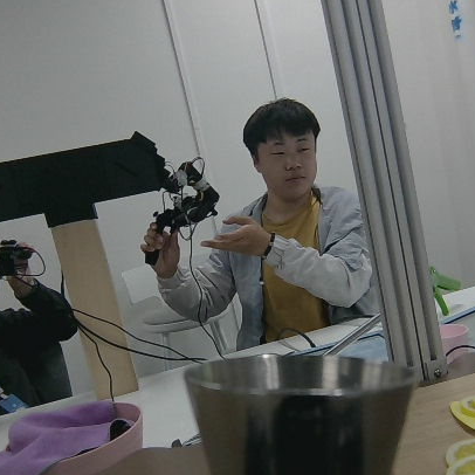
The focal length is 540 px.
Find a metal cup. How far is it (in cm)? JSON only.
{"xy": [301, 431], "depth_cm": 18.6}
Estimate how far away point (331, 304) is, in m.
1.408
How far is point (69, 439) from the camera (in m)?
0.748
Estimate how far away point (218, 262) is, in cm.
155.6
